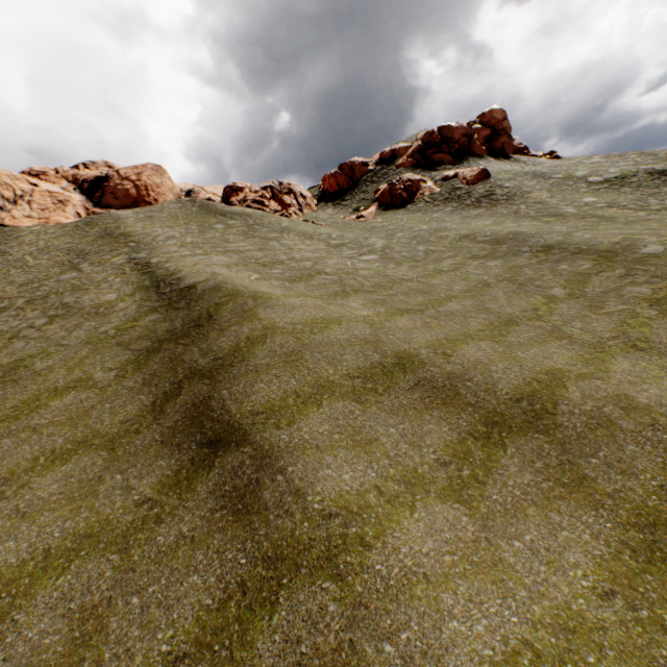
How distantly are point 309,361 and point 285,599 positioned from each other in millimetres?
6003

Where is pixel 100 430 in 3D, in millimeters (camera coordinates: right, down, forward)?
(-6662, 2787, 9539)

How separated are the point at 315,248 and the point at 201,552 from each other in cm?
2183

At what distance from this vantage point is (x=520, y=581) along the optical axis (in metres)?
5.56

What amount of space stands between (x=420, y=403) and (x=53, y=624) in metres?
8.66

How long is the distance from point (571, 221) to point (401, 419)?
80.2 feet

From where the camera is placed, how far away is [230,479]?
23.8 ft

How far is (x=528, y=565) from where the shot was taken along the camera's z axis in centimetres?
583

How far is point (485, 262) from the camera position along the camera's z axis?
20328 mm

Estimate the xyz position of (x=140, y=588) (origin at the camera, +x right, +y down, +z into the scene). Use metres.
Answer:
(-3.42, 4.51, 5.90)

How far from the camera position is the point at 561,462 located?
7.62 m

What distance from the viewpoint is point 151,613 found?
557 cm

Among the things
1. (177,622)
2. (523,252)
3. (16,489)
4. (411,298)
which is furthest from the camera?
(523,252)

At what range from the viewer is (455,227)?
27422 millimetres

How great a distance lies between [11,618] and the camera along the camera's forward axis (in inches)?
228

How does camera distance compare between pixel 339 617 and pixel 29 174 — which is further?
pixel 29 174

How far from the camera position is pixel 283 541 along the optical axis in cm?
607

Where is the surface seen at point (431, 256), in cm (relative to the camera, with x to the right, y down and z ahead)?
(664, -516, 2248)

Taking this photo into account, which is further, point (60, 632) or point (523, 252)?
point (523, 252)

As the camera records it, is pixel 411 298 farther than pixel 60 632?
Yes

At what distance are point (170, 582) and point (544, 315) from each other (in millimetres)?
15035

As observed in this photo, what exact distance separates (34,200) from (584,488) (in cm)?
4735

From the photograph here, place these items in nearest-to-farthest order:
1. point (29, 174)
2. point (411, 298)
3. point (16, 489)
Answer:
point (16, 489) < point (411, 298) < point (29, 174)
